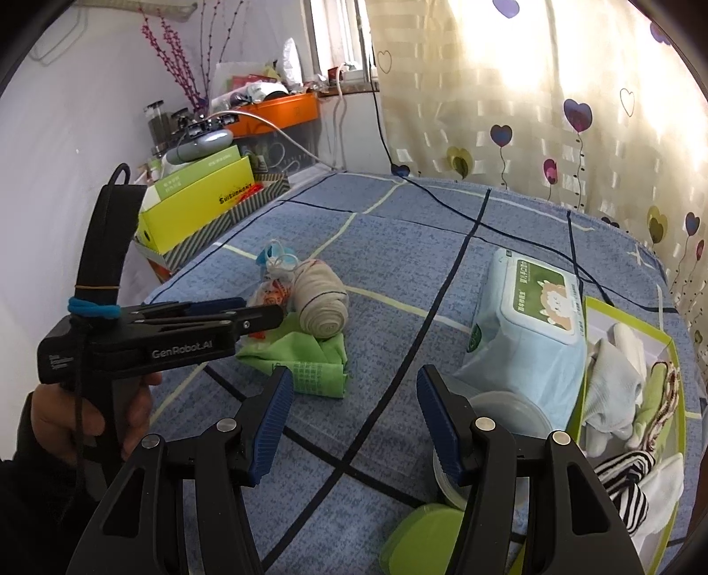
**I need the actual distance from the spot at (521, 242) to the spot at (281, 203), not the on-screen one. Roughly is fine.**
42 centimetres.

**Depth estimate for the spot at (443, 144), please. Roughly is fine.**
46 centimetres.

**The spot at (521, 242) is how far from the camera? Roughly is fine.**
34 centimetres.

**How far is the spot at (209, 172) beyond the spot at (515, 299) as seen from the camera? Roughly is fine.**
28 centimetres.

